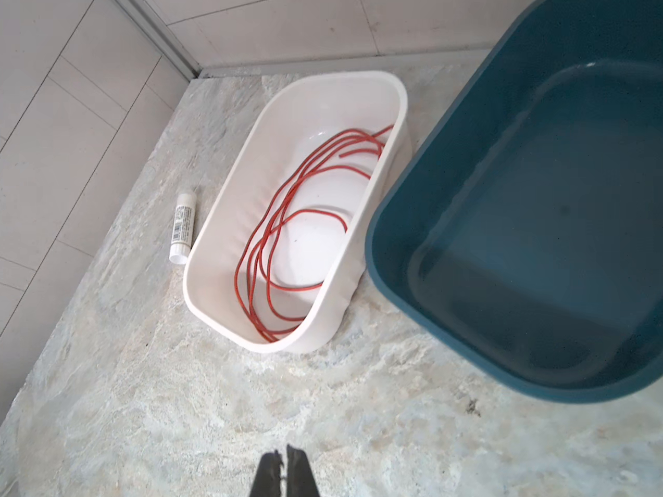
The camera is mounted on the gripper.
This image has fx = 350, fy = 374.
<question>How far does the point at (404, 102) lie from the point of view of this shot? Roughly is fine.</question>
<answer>Approximately 29 cm.</answer>
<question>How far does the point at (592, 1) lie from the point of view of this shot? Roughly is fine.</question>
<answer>Approximately 27 cm.</answer>
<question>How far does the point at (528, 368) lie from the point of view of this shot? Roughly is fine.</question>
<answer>Approximately 24 cm.</answer>
